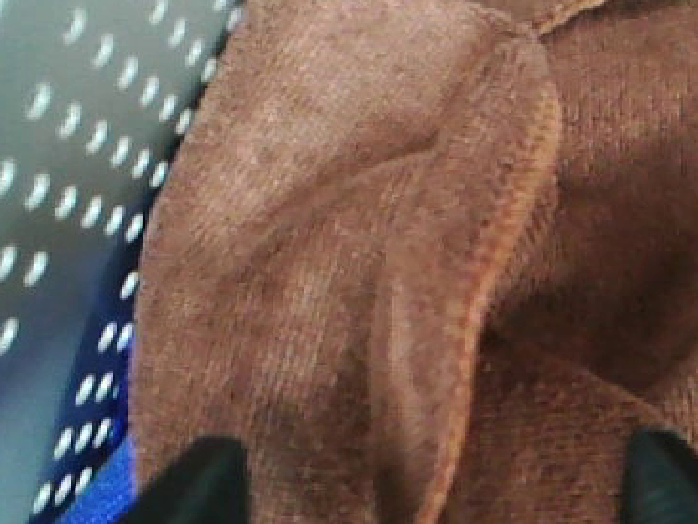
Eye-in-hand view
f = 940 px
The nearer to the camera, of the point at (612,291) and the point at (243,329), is the point at (243,329).
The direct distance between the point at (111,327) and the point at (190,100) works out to 1.7 inches.
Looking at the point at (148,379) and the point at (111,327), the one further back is the point at (111,327).
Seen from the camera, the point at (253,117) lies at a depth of 6.2 inches.
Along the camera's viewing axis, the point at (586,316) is 6.7 inches out.
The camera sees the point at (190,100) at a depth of 6.4 inches.
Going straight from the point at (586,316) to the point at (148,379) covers 3.0 inches.
